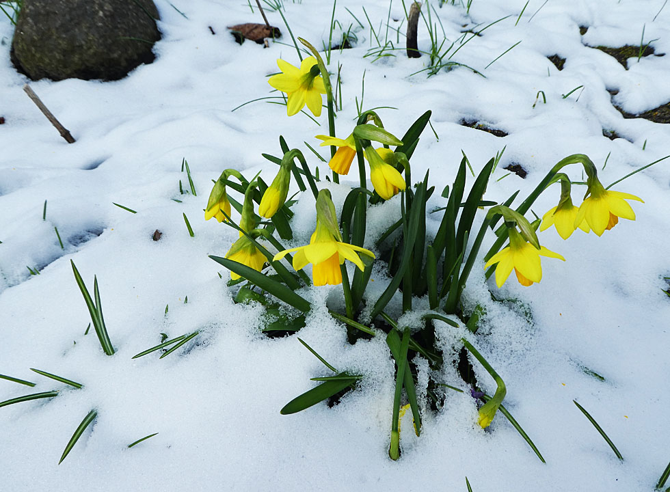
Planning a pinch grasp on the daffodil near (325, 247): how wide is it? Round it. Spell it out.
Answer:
Five centimetres.
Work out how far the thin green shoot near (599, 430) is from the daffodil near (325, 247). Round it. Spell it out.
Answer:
Nineteen centimetres.
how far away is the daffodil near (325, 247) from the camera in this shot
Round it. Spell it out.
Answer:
Twenty-five centimetres.
